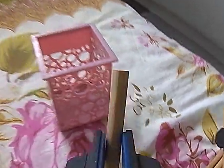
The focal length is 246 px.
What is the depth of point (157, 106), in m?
0.332
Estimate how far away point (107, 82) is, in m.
0.269
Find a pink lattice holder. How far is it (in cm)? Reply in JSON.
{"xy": [75, 81], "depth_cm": 24.9}
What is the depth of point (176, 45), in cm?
44.1
